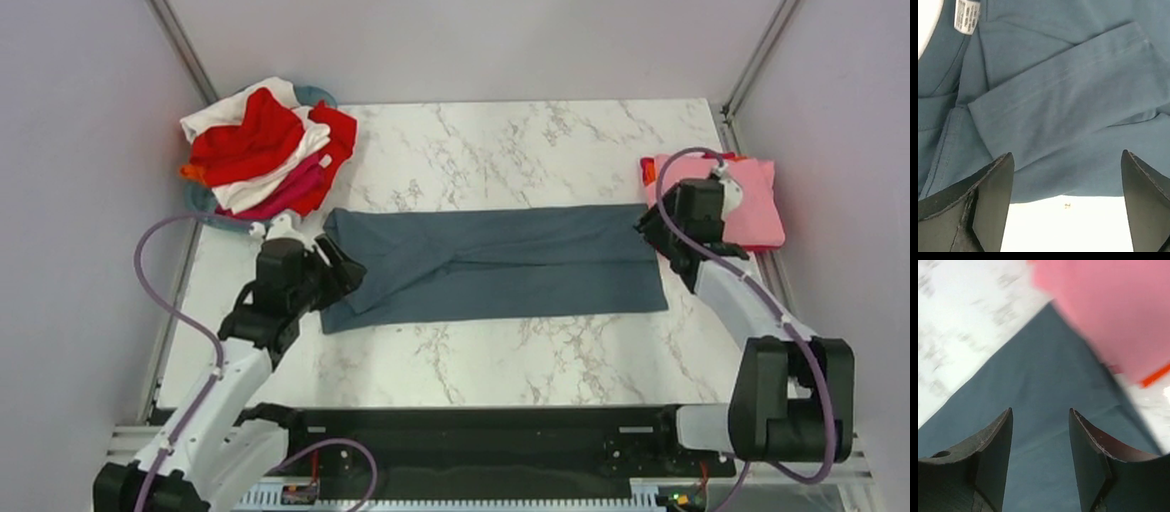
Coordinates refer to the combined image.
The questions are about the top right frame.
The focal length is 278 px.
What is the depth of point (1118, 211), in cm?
30.6
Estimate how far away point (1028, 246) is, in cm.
25.4
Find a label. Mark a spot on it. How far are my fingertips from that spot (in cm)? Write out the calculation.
Where the fingertips would meet: at (1066, 159), depth ≈ 14.9 cm
Label: at (966, 12), depth ≈ 21.6 cm
Forward = object depth − fingertip depth = 21.6 − 14.9 = 6.7 cm
Right of the fingertips ≈ -7.9 cm
Down from the fingertips ≈ -10.6 cm
Distance = √(forward² + right² + down²) = √(6.7² + (-7.9)² + (-10.6)²) = 14.8 cm
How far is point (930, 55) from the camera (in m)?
0.204
